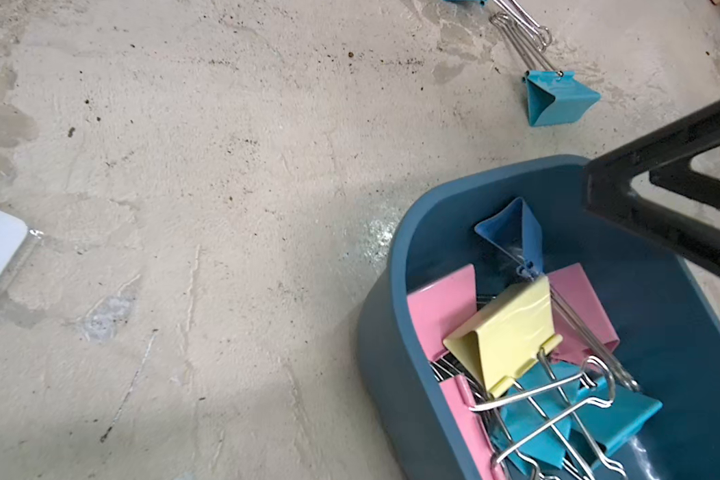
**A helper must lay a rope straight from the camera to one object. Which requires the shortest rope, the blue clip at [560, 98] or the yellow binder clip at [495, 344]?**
the yellow binder clip

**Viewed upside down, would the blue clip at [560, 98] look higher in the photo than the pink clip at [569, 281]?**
no

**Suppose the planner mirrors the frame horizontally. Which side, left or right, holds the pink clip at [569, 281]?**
left

